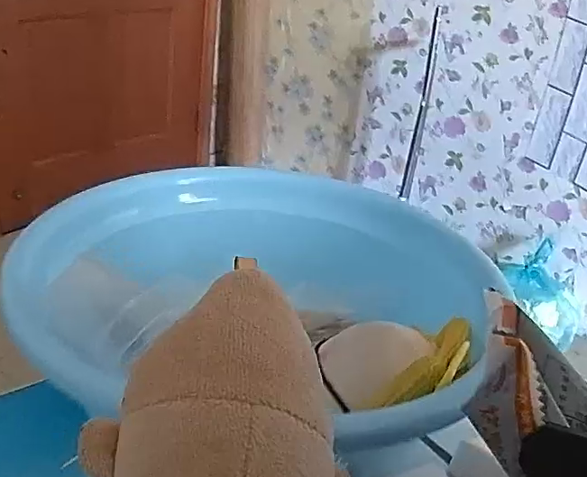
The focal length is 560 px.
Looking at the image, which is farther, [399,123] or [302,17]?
[302,17]

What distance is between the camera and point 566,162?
129.6 centimetres

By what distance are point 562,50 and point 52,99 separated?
141.4 cm

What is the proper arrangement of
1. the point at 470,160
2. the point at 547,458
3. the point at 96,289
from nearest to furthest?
the point at 547,458 → the point at 96,289 → the point at 470,160

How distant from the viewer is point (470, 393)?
0.19 meters

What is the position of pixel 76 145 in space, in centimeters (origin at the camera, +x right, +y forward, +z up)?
(-67.7, 167.3, 32.4)

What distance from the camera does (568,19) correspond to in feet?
3.90

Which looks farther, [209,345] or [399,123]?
[399,123]

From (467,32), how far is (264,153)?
0.90 m

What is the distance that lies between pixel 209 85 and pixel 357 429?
1.95 m

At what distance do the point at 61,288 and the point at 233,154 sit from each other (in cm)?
183.1

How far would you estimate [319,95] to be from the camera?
1795 millimetres

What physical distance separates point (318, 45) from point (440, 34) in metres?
0.44

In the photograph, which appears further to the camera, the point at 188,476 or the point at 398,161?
the point at 398,161

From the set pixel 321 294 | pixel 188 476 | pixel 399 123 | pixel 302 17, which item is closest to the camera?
pixel 188 476

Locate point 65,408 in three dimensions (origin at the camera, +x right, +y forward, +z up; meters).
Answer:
(-0.127, 0.278, -0.091)

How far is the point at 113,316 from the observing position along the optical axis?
0.19 meters

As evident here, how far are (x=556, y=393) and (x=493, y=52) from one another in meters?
1.40

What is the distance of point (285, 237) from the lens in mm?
378

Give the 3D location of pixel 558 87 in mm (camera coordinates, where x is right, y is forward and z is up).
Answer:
(665, 1261, 414)

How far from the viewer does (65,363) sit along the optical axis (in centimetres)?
17.3

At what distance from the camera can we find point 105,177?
180.5cm

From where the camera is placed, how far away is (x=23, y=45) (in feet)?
4.63
